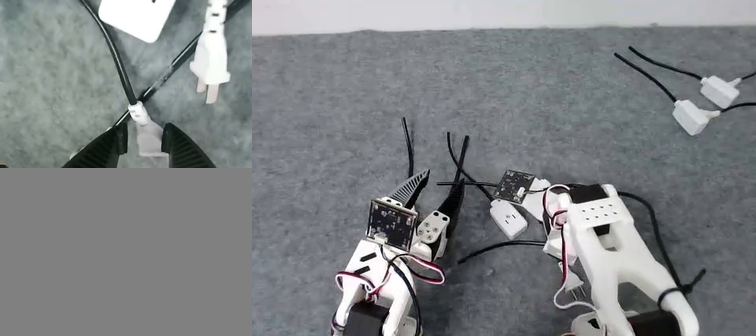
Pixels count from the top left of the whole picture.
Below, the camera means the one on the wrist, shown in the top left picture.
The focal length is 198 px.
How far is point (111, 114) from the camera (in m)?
0.137
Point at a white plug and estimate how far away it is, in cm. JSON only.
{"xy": [149, 142], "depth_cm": 13.8}
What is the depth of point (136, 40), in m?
0.119
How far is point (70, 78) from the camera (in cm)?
12.6
